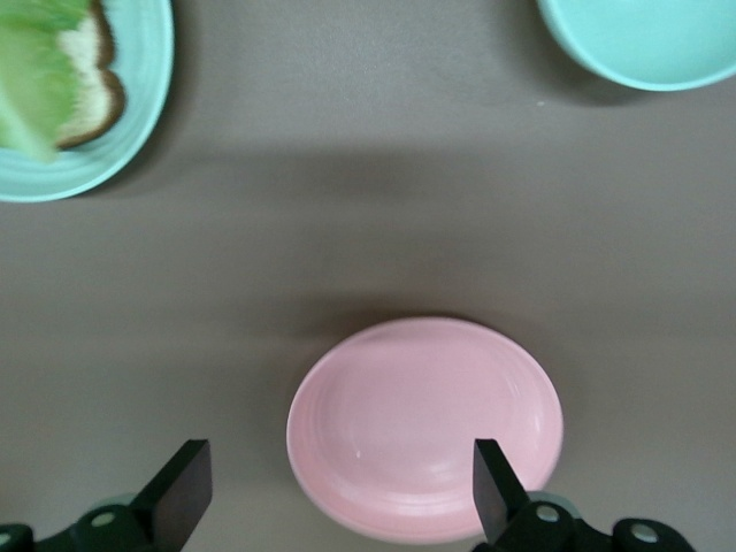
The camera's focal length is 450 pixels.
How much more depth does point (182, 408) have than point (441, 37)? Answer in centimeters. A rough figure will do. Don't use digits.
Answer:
nine centimetres
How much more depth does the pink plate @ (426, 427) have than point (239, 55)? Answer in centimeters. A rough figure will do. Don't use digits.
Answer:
nine centimetres
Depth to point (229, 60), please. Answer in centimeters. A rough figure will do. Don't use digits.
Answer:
twenty-five centimetres
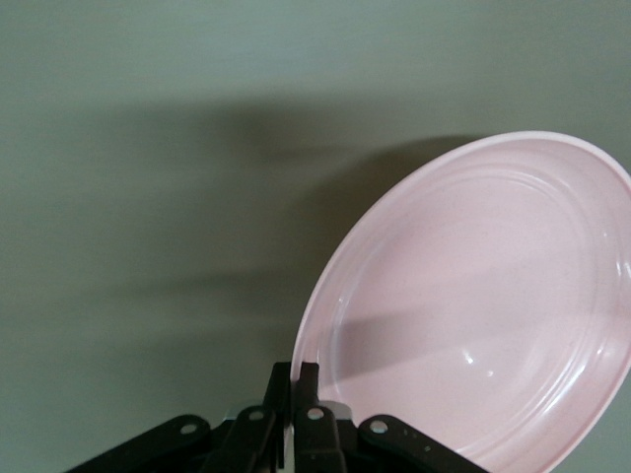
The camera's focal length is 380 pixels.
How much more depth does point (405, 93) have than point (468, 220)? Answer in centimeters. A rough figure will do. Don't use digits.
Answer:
three centimetres
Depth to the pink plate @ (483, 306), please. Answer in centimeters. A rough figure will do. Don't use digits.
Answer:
eighteen centimetres
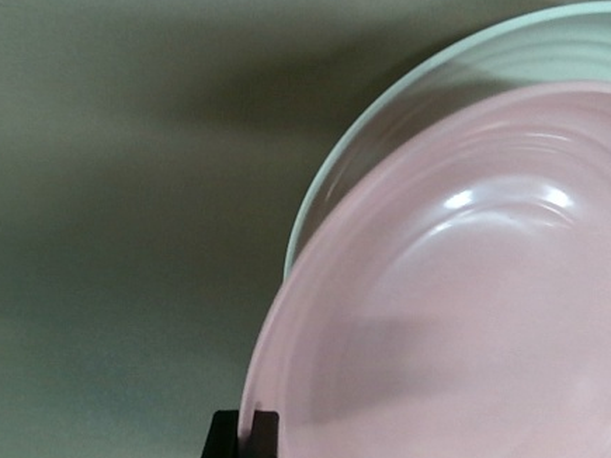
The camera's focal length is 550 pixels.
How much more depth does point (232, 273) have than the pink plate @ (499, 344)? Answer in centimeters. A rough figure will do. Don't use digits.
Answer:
four centimetres
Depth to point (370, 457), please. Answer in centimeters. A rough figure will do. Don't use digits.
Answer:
nineteen centimetres
